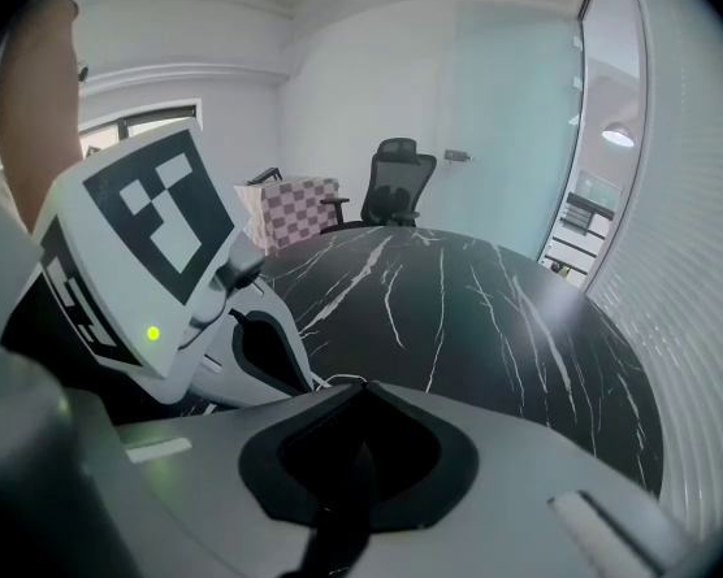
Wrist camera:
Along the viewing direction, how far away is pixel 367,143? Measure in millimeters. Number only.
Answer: 1584
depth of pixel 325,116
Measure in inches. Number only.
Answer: 65.3
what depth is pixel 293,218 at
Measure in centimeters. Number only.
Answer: 126.5
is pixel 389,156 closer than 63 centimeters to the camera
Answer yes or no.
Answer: No.
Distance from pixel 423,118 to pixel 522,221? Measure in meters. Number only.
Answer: 1.123
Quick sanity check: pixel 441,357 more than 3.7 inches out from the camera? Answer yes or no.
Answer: Yes.
